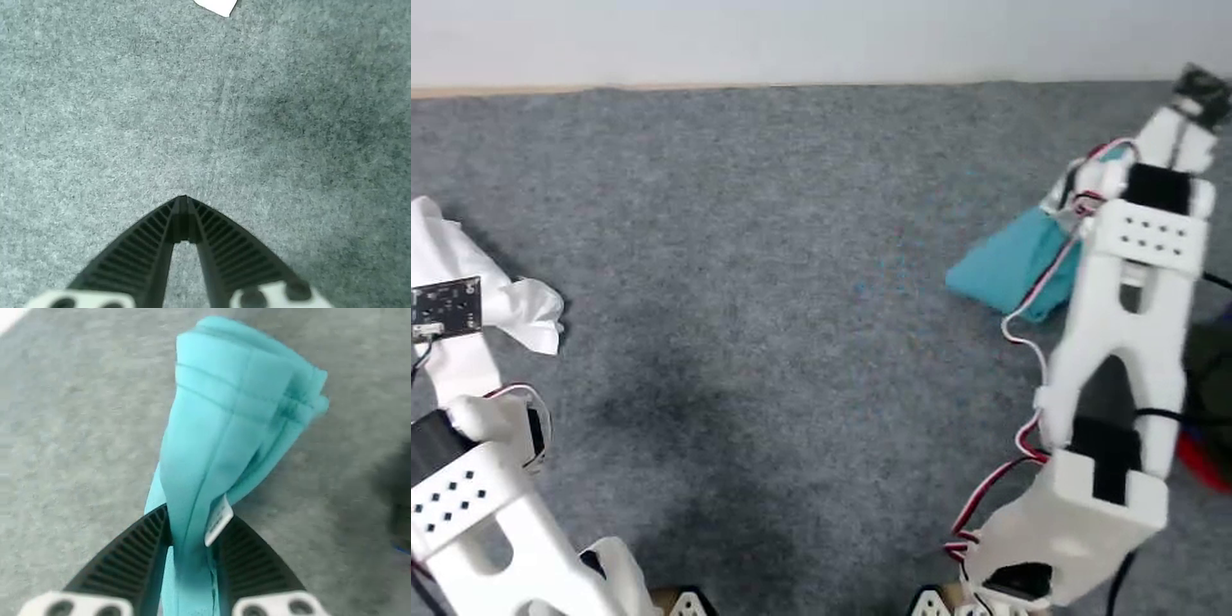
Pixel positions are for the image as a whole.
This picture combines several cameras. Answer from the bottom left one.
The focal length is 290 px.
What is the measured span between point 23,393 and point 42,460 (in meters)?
0.072

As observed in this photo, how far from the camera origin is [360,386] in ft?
0.733

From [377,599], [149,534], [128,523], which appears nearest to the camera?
[149,534]

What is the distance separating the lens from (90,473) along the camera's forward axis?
26.8cm

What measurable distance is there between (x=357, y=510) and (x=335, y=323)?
0.147m

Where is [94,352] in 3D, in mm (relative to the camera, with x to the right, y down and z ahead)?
(-111, -103, 274)

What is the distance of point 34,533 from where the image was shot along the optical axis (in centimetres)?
27.7

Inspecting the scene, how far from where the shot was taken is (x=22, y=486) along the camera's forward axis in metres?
0.283

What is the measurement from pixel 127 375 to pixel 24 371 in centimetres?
11.4

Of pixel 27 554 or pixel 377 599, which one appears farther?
pixel 27 554

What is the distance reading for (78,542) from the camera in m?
0.267

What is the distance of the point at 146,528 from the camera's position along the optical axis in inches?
4.28

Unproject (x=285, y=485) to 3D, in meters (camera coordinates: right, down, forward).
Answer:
(0.058, 0.018, 0.231)

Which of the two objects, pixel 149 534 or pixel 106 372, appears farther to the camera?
pixel 106 372

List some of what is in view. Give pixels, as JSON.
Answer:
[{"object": "bunched-up teal shirt", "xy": [238, 418]}, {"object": "folded teal shirt", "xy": [224, 404]}, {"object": "small white tag", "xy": [219, 521]}]

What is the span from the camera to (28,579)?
0.276 metres

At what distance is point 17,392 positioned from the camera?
29.0 centimetres

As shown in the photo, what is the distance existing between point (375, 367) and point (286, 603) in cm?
21.2
